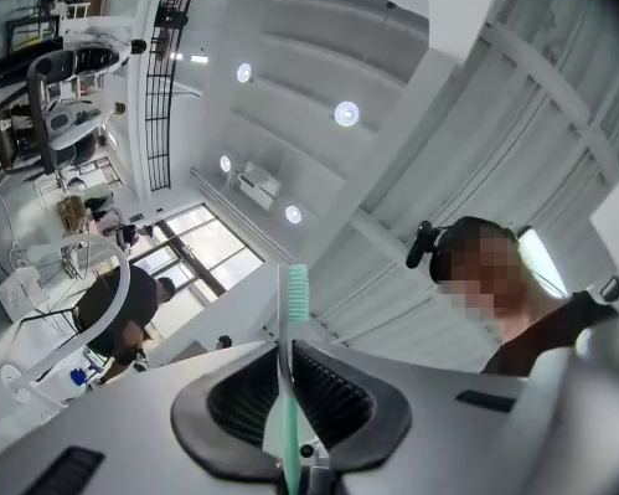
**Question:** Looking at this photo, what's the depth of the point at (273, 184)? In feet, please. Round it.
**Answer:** 16 ft

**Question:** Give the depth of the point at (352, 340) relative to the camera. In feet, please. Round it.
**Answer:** 9 ft

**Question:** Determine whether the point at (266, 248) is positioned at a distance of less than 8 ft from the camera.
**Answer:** no

